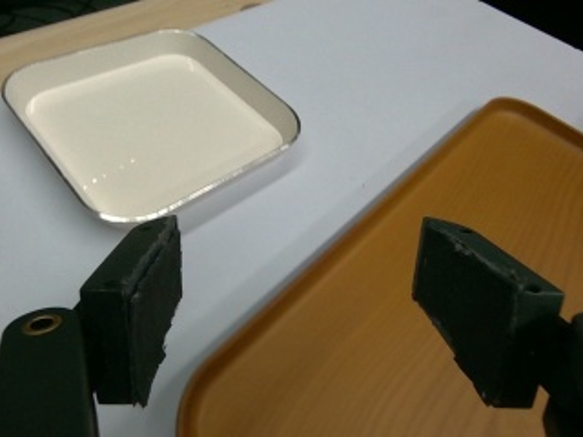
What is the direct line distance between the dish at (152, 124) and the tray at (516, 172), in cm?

27.4 cm

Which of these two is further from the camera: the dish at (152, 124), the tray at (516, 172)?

the tray

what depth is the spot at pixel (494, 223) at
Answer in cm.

27.4 cm

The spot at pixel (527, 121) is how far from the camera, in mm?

358 mm

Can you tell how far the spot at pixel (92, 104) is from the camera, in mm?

266 mm

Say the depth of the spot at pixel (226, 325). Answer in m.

0.198 m

